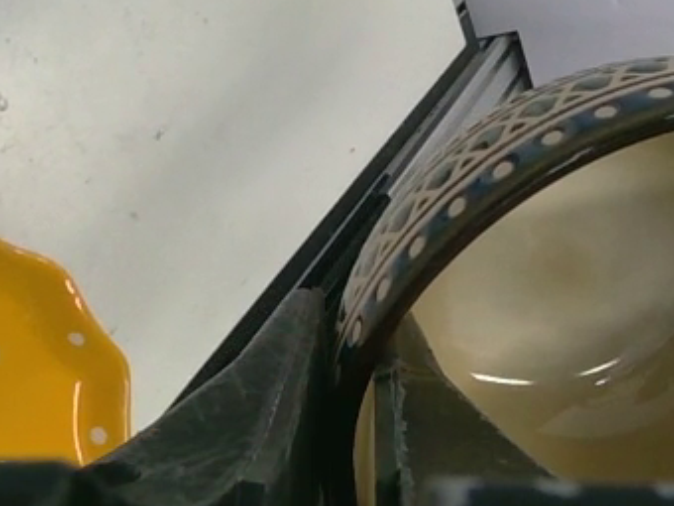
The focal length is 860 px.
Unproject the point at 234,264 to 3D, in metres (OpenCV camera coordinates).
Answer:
(-0.058, 0.006, 0.496)

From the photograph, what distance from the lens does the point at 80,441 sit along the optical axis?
34.1 centimetres

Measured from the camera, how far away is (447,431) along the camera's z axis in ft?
0.284

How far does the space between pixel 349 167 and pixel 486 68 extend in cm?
23.1

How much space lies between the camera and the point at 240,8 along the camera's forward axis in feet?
1.624

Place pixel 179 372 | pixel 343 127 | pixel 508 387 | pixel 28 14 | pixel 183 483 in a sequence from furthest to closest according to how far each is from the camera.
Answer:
pixel 343 127
pixel 179 372
pixel 28 14
pixel 508 387
pixel 183 483

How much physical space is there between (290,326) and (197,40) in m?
0.370

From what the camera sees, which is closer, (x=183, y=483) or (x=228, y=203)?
(x=183, y=483)

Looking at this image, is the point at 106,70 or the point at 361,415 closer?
the point at 361,415

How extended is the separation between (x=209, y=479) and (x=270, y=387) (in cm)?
2.7

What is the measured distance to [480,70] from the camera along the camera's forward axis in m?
0.741

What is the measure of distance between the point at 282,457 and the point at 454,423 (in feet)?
0.065

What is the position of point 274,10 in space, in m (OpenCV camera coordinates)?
(-0.037, -0.147, 0.519)

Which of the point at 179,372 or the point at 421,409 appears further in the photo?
the point at 179,372

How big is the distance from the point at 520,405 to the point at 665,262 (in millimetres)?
38

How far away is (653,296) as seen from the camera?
15.7cm

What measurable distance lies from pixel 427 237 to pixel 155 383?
364 mm

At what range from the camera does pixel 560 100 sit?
0.370 ft

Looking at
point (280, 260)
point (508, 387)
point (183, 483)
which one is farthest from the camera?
point (280, 260)

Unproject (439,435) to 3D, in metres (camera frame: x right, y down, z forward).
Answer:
(0.010, 0.018, 0.086)

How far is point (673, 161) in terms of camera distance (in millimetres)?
136

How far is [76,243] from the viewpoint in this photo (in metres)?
0.409

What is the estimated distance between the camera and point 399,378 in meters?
0.103
